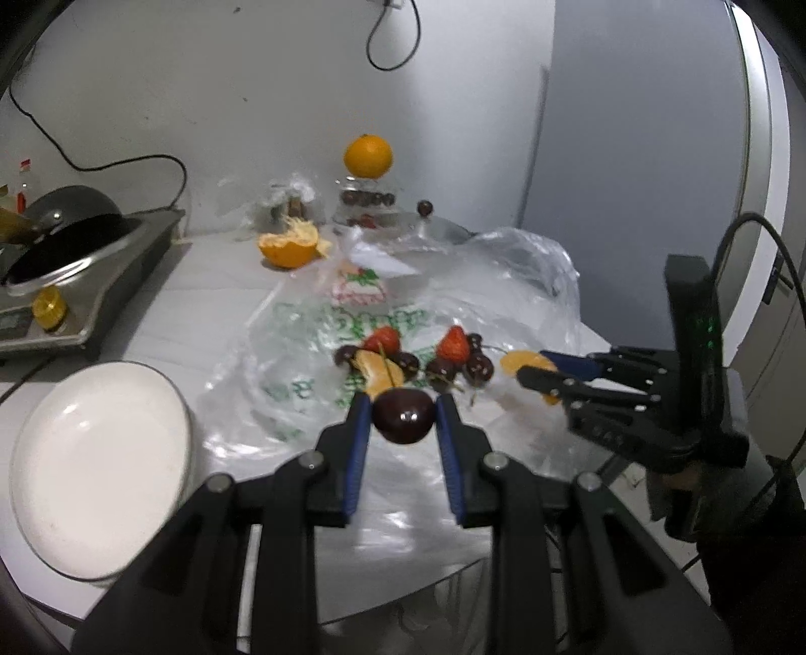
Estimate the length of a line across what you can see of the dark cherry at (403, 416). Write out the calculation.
True size: about 2.3 cm
Endpoints: (403, 387), (403, 445)
Size in pixels = 445 - 387 = 58 px
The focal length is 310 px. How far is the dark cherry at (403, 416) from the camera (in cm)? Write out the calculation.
Depth = focal length * true size / size in pixels = 310 * 2.3 / 58 = 12.3 cm
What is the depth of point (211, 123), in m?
0.449
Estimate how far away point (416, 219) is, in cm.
49.8
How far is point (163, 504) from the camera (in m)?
0.123
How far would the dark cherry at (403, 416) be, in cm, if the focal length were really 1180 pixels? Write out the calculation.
Depth = focal length * true size / size in pixels = 1180 * 2.3 / 58 = 46.8 cm
